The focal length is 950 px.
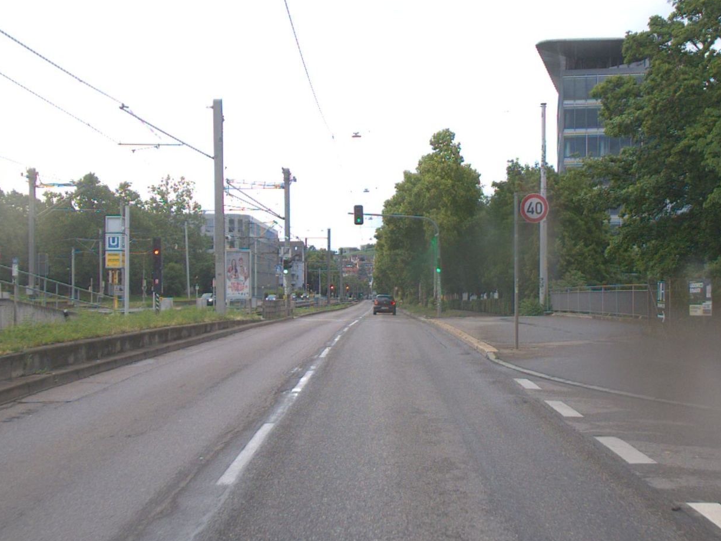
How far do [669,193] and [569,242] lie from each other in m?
27.5

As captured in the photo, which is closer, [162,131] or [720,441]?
[720,441]

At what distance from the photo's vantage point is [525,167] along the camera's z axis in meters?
60.2

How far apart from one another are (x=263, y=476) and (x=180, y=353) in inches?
524

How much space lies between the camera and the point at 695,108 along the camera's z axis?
2463 cm

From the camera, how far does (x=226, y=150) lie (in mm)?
33159

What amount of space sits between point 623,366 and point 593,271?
127 ft

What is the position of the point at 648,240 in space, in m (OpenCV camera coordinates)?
(8.19, -0.81, 26.66)

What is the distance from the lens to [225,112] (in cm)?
3324

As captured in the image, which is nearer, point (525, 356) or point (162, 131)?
point (525, 356)

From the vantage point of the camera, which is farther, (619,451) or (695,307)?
(695,307)

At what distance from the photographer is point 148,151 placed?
32.9m

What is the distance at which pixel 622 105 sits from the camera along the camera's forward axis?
88.5 feet

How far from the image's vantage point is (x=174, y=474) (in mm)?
7506

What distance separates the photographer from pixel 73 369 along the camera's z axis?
14443 mm

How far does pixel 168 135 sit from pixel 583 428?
25.2 meters

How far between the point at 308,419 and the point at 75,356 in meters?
6.05

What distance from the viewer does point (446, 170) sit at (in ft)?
197

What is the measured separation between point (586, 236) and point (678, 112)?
30.9m

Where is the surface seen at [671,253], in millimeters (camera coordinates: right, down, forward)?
(8147, -431, 24600)

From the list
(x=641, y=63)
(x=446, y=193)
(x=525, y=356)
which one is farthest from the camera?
(x=446, y=193)

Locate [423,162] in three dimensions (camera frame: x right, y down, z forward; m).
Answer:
(4.88, -7.94, 73.06)

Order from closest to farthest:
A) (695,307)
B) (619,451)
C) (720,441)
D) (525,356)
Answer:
(619,451), (720,441), (525,356), (695,307)
